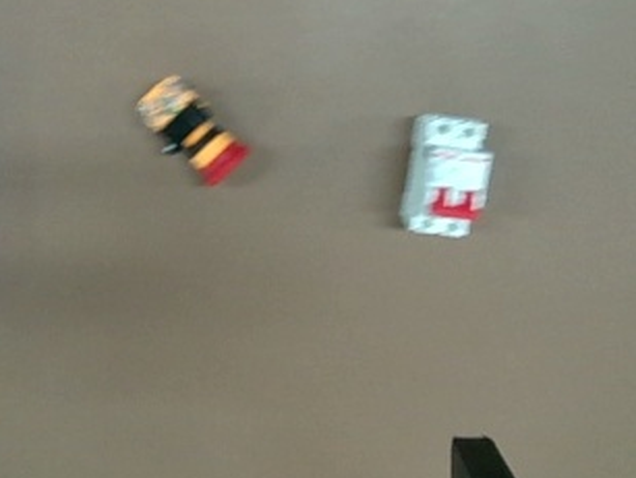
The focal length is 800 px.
Operator: Need depth of pixel x=512, y=383 from the camera. Reply in plain English.
Robot: 0.623 metres or so.
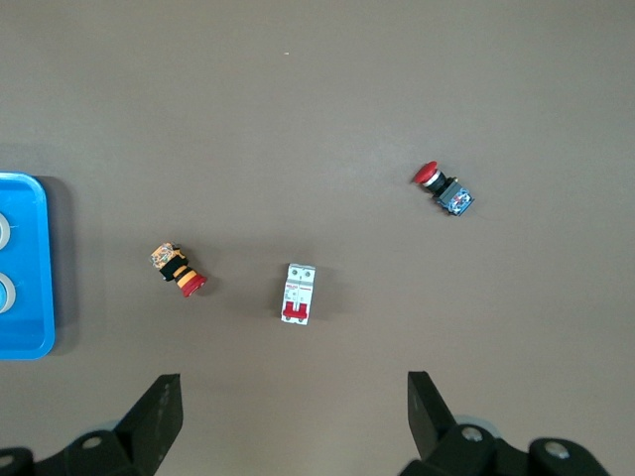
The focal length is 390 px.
Operator: Need depth of pixel x=589, y=215 from the camera. Reply in plain English.
Robot: 0.547 metres or so.
